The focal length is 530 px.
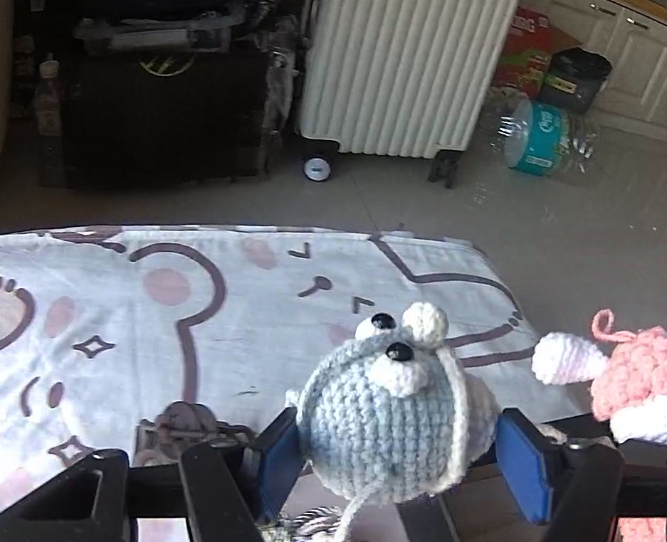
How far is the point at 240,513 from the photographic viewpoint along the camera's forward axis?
3.01 inches

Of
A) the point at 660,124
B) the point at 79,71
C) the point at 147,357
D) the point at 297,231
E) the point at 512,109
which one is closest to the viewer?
the point at 147,357

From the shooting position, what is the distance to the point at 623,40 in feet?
4.691

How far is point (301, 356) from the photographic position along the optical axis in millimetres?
439

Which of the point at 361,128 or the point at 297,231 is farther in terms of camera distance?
the point at 361,128

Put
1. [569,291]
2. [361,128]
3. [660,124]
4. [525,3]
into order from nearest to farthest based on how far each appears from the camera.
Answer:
[569,291], [361,128], [525,3], [660,124]

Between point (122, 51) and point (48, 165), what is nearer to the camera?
point (122, 51)

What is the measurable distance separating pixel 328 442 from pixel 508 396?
350mm

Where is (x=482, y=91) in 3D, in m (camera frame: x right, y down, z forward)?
(0.279, -0.349, 0.952)

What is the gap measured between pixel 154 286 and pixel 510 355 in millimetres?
340

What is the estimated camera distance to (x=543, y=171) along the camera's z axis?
1.157 m

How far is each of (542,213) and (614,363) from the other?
95.5cm

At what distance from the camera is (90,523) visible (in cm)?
6.9

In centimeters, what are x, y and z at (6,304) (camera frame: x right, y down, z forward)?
(-30.4, 2.7, 42.3)

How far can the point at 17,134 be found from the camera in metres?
0.924

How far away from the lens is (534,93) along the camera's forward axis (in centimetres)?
128.6

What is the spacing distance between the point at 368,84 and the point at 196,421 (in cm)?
73.6

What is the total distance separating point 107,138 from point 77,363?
1.651 ft

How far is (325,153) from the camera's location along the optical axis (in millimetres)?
984

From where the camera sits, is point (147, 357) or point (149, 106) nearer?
point (147, 357)

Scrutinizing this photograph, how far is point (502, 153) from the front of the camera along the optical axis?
3.955 feet

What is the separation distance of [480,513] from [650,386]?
0.704 feet

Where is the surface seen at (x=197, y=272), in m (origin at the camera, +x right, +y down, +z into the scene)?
(-0.130, 0.000, 0.494)
